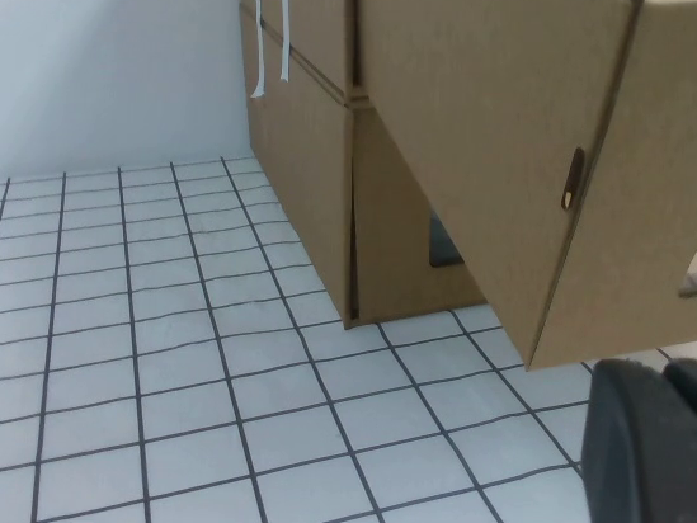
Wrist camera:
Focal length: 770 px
Taking 30in as the threshold, is the tabletop located at (146, 361) beyond it from the camera?
=> no
Taking 20in as the threshold, is the point at (324, 460) beyond it from the camera?
=> no
Taking 35in as the threshold, is the point at (119, 381) beyond it from the camera?
=> no
Taking 40in as the threshold, is the point at (196, 382) beyond it from the camera?
=> no
Taking 10in as the threshold, is the point at (160, 210) beyond it from the camera?
=> yes
